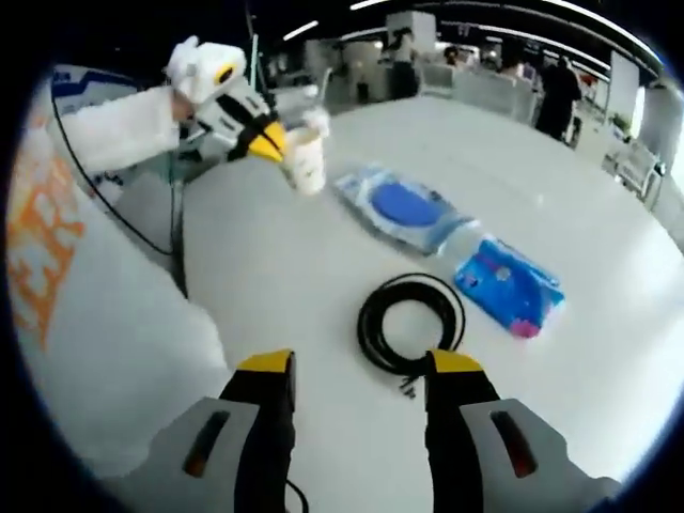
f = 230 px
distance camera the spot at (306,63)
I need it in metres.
Approx. 3.276 m

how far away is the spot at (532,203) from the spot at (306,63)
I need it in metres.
Approx. 4.830 m

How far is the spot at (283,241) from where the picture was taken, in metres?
Approx. 0.327 m

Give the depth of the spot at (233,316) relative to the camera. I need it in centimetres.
Approx. 24.7 cm

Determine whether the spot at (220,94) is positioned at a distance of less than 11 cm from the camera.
Nope

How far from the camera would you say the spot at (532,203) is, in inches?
Approx. 12.6 in

